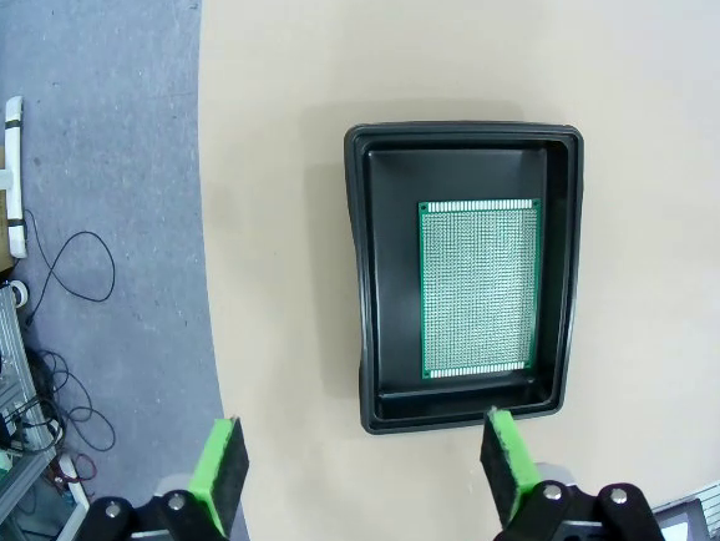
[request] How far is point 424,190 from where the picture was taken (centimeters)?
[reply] 26.7
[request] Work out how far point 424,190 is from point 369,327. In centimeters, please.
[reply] 8.8
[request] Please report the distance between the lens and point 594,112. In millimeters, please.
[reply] 262
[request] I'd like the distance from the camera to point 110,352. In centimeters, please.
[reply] 120.4
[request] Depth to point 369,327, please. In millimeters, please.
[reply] 259
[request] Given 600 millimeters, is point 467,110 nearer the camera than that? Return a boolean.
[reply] True
